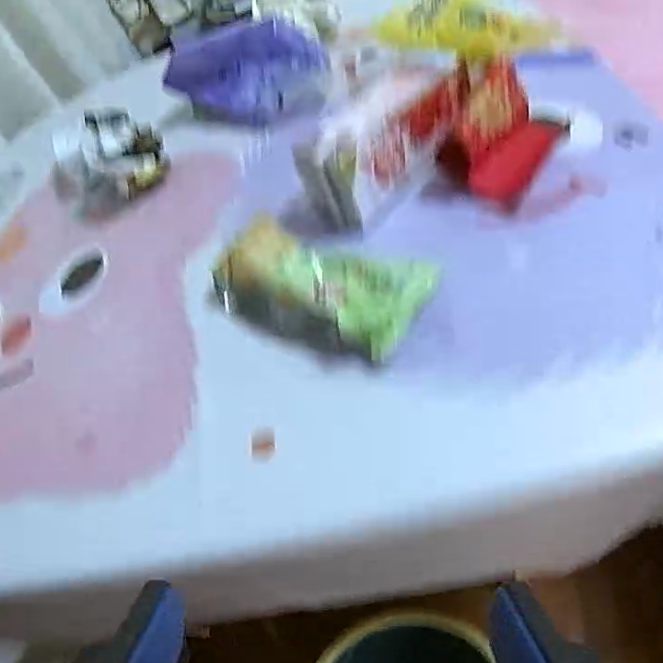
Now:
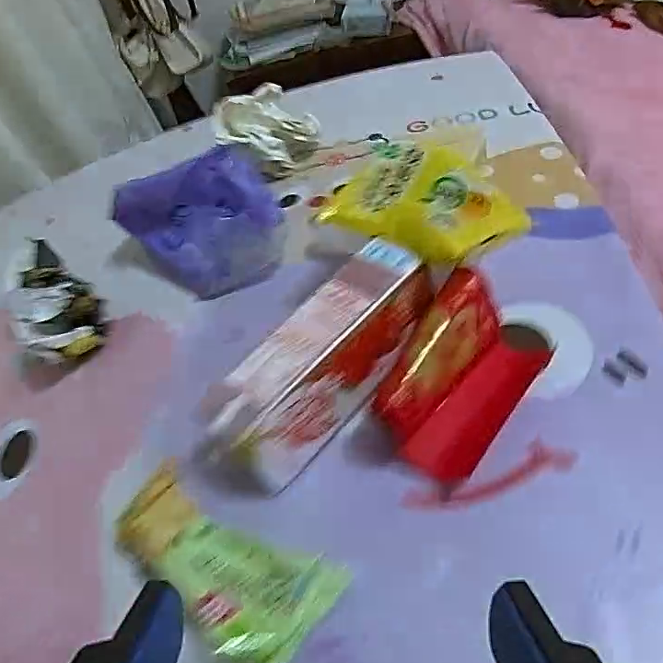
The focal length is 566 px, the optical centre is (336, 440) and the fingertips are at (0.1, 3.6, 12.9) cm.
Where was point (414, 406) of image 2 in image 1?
[478, 139]
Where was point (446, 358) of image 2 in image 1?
[494, 116]
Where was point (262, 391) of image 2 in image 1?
[352, 133]
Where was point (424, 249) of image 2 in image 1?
[463, 45]
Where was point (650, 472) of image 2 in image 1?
out of view
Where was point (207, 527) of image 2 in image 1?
[306, 249]
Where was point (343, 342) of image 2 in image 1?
[411, 102]
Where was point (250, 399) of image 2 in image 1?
[342, 140]
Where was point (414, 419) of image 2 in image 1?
[479, 152]
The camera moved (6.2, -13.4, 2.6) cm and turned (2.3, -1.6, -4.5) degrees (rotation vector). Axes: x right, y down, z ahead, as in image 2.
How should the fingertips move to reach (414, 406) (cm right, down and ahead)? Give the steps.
In image 1: (478, 139)
Lens distortion: too large to triangulate
Estimated depth ~ 25.6 cm
Right of the camera = (x - centre x) * depth / focal length = (414 - 336) * 25.6 / 566 = 3.5 cm
Down from the camera = (y - centre y) * depth / focal length = (406 - 440) * 25.6 / 566 = -1.5 cm
From the fingertips = (right, down, depth) - fingertips = (3.5, -1.5, 25.6) - (0.1, 3.6, 12.9) = (3.4, -5.1, 12.7) cm
If I closed now, would that point be between the fingertips? no
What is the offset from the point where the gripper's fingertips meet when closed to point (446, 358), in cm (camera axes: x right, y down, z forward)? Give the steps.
In image 1: (494, 116)
Lens distortion: too large to triangulate
Estimated depth ~ 26.1 cm
Right of the camera ~ 5.2 cm
Down from the camera ~ -3.9 cm
From the fingertips = (right, down, depth) - fingertips = (5.2, -3.9, 26.1) - (0.1, 3.6, 12.9) = (5.1, -7.5, 13.2) cm
If I closed now, would that point be between the fingertips? no
